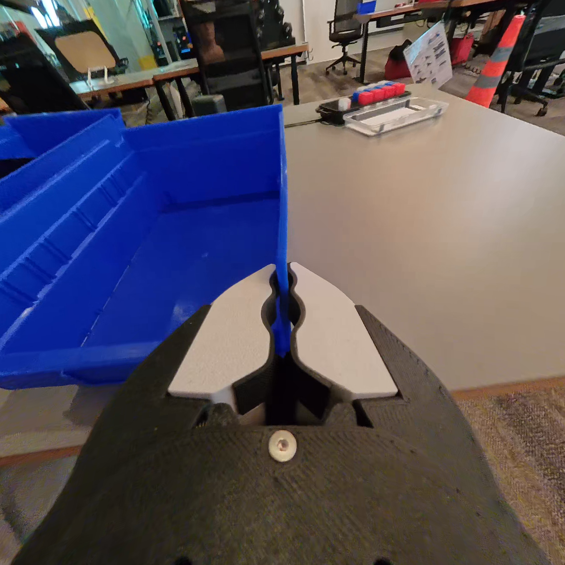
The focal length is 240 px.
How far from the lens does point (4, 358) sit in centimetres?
13.9

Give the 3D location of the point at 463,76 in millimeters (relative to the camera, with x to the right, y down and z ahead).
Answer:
(2336, -2663, 3062)

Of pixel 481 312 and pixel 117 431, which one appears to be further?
pixel 481 312

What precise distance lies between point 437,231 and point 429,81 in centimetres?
274.0

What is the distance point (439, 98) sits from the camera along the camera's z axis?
53.4 cm

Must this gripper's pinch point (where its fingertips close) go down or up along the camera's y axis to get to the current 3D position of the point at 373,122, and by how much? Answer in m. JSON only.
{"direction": "up", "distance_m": 0.318}

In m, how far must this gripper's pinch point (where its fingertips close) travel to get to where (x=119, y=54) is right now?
6.98

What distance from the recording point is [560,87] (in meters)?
2.27

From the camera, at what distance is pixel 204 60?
169.6 centimetres

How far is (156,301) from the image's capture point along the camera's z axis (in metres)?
0.24

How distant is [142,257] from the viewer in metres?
0.29

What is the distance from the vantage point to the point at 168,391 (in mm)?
64

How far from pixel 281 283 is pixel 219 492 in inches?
3.36

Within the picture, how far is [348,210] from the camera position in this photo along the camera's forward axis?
30.1cm

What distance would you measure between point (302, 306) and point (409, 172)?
348 mm

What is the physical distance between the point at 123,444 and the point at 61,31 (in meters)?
3.01

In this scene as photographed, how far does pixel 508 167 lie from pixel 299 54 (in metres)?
2.33

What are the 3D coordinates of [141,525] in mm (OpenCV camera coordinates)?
(-23, 41, 40)

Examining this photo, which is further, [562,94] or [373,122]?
[562,94]

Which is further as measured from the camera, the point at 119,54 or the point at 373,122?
the point at 119,54

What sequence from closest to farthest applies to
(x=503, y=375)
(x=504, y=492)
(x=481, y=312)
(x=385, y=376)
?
(x=385, y=376) < (x=503, y=375) < (x=481, y=312) < (x=504, y=492)

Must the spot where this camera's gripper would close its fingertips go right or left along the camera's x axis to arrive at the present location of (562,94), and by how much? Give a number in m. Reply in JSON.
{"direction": "right", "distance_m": 2.663}

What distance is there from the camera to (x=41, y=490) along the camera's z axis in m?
0.21

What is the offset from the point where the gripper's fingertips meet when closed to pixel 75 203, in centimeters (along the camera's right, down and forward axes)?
(-19.9, -6.8, 8.3)

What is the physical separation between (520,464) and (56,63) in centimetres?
553.8

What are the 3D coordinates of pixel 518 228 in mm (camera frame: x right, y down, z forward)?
(241, -55, 242)

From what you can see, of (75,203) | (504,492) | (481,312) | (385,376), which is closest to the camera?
(385,376)
